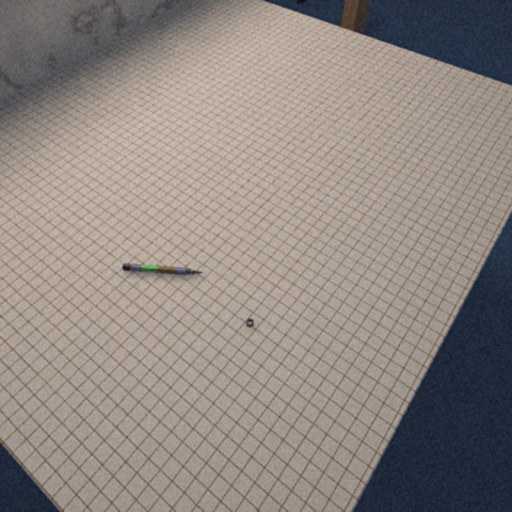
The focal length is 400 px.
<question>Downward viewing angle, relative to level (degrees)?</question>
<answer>55 degrees</answer>
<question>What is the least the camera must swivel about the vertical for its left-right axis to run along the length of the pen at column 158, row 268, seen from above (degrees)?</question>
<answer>4 degrees</answer>
